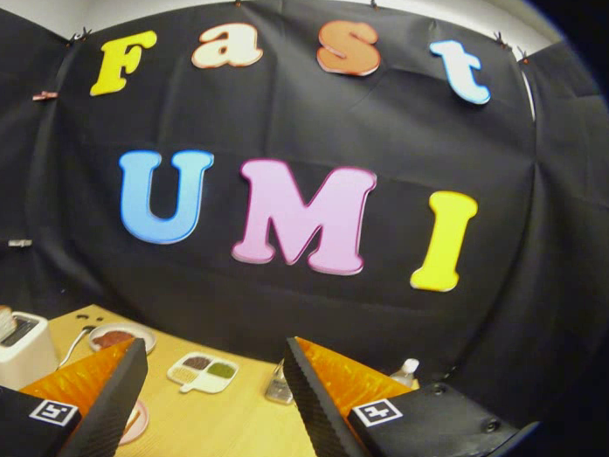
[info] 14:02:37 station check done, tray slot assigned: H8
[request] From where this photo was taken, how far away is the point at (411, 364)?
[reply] 0.452m
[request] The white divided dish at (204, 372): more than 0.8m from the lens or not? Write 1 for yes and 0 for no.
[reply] 0
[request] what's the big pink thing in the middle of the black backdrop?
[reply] a letter m
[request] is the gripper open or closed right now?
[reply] it's open
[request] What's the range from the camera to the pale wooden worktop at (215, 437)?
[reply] 0.385m
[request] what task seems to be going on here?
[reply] it looks like a gripper is being used around a table set with dishes of food, but the exact task isn't clear.
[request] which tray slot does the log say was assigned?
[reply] the log says tray slot H8 was assigned.
